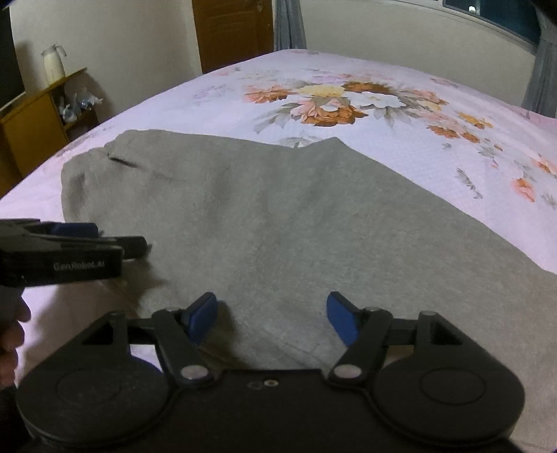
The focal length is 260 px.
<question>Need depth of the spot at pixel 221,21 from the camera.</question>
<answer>Roughly 163.7 centimetres.</answer>
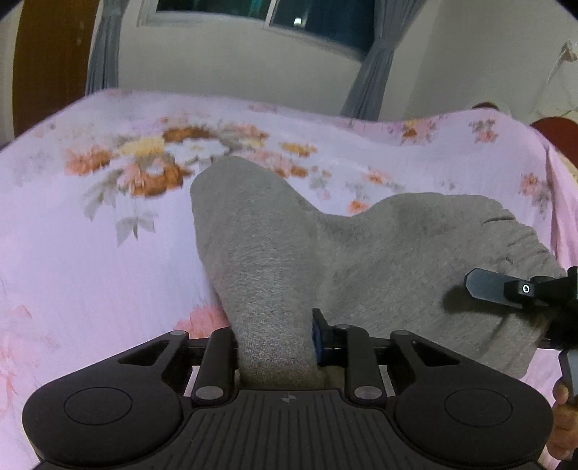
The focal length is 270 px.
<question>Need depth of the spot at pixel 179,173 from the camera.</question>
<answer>Roughly 41.6 centimetres.</answer>
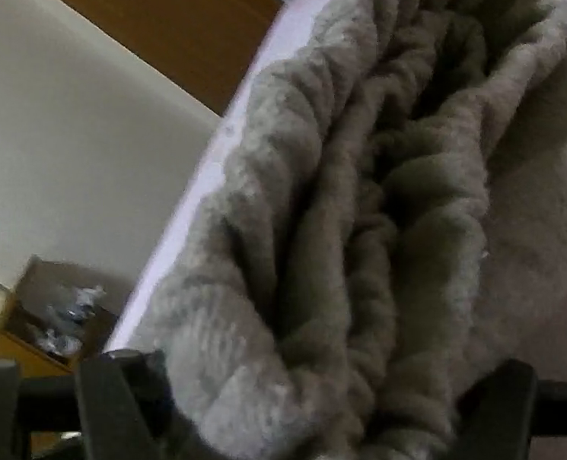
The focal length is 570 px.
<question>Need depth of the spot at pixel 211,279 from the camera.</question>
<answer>Roughly 8.2 centimetres.</answer>
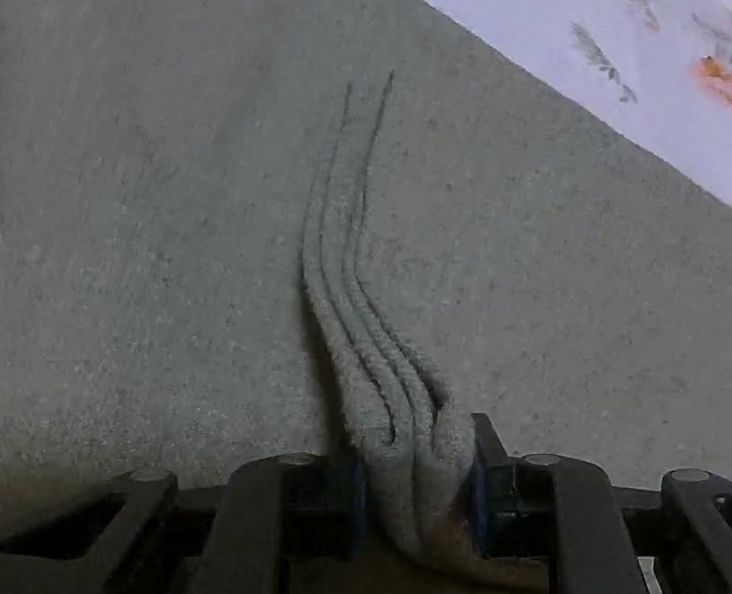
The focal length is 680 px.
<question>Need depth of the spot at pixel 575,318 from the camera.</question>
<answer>Roughly 20.2 centimetres.</answer>
